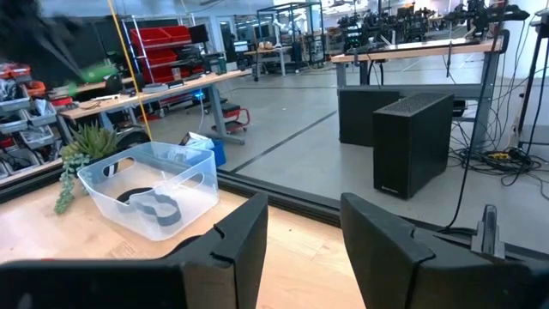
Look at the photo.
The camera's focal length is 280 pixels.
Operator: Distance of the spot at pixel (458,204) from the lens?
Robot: 153.8 centimeters
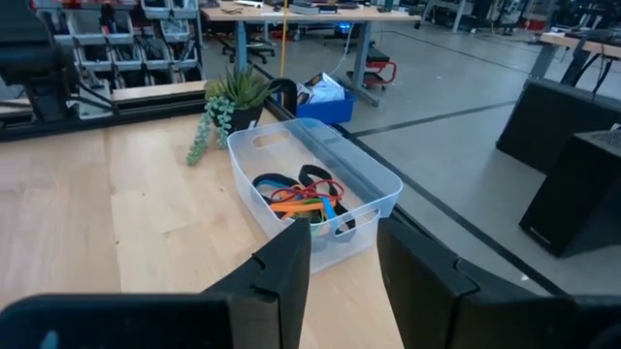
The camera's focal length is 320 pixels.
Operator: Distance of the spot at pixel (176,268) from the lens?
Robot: 32.2 centimeters
